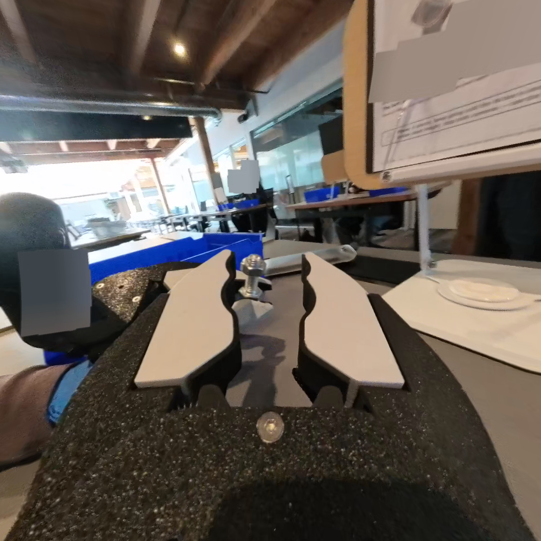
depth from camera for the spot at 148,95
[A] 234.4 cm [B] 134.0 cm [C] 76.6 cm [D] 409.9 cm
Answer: D
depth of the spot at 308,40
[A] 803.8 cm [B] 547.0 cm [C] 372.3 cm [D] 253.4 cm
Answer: C
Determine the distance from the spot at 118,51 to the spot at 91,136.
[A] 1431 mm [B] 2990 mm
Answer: A
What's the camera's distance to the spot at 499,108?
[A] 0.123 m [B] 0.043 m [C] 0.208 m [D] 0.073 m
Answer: C
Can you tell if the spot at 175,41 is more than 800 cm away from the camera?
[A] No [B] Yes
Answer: A
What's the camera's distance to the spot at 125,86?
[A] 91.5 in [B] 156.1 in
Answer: B
